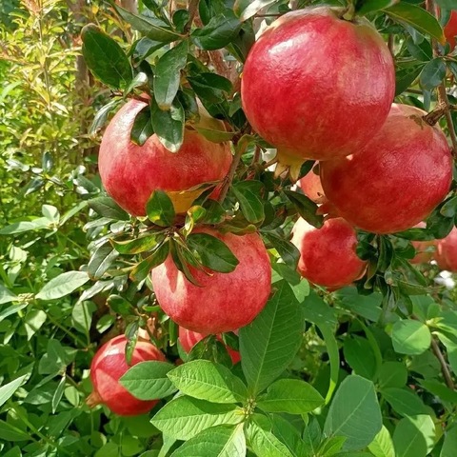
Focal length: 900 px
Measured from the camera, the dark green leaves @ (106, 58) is 0.605m away.
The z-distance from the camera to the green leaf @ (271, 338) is 0.743m.
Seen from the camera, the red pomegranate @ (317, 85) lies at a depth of 0.548m.
